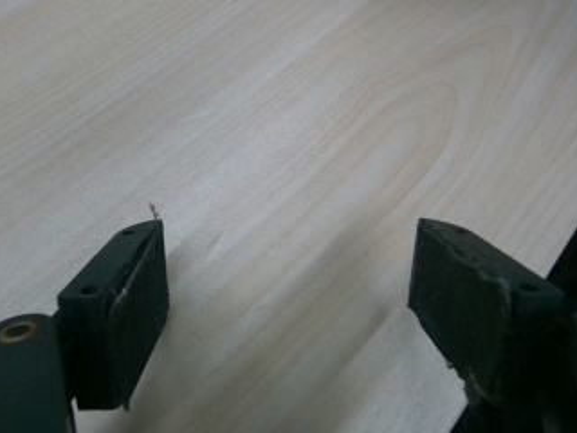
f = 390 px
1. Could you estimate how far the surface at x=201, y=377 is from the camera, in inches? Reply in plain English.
The distance between the lens and the surface at x=201, y=377 is 3.9 inches.
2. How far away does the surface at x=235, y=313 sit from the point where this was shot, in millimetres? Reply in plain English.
Measured from the camera, the surface at x=235, y=313 is 107 millimetres away.
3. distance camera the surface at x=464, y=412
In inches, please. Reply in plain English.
From the lens, the surface at x=464, y=412 is about 4.3 inches away.
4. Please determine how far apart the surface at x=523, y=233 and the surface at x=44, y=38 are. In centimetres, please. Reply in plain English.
Going straight from the surface at x=523, y=233 to the surface at x=44, y=38 covers 17.5 centimetres.
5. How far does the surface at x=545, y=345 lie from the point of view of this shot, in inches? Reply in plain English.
The depth of the surface at x=545, y=345 is 2.5 inches.
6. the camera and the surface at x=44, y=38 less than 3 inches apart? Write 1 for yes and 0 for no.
0
